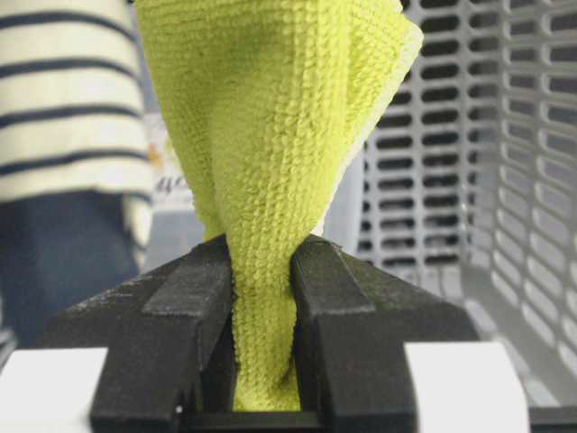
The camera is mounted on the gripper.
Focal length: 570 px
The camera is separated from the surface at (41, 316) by 264 mm.
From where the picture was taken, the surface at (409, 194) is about 330 mm away.
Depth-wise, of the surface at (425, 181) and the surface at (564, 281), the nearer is the surface at (564, 281).
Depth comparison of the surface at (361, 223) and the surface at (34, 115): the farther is the surface at (361, 223).
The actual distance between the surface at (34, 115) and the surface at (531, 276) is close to 242 mm.
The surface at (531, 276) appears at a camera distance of 277 mm.
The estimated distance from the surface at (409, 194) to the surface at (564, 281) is 107 mm.
